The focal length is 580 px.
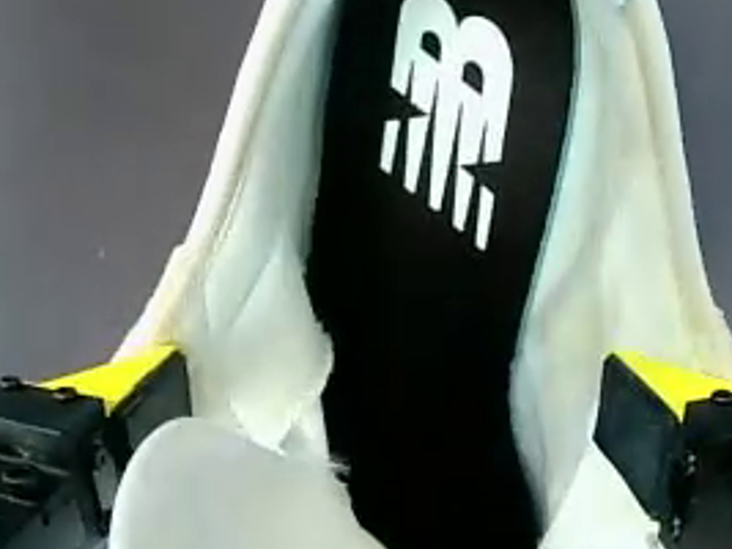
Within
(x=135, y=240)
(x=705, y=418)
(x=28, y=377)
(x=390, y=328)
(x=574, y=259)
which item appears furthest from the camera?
(x=28, y=377)

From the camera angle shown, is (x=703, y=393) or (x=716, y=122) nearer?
(x=703, y=393)

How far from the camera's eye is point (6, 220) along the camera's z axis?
19.8cm

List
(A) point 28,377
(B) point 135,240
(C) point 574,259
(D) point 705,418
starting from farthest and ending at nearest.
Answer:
(A) point 28,377 > (B) point 135,240 > (C) point 574,259 > (D) point 705,418

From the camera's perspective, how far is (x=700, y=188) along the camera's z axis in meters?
0.166

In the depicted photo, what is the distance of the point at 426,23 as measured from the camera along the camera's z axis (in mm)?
124

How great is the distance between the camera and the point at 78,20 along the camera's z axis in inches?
6.89

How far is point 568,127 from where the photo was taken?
0.121m

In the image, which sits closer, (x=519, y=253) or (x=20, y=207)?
(x=519, y=253)

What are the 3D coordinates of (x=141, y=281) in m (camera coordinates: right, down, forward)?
(-0.079, 0.005, 0.195)

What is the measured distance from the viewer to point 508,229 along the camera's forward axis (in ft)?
0.437

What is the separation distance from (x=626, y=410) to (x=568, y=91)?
0.070m

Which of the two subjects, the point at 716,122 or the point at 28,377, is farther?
the point at 28,377

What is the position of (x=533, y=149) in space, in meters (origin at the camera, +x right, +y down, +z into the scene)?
(0.038, -0.028, 0.126)

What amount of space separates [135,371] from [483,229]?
0.084m

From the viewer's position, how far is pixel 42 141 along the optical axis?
188mm

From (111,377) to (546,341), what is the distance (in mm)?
96

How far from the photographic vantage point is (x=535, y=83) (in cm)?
12.1

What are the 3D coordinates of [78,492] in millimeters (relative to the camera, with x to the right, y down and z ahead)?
(-40, 33, 71)

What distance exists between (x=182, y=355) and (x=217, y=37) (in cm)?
10.9

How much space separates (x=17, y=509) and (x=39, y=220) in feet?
0.544

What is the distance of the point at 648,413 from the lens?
8.7 cm

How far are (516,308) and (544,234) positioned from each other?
2.0 cm
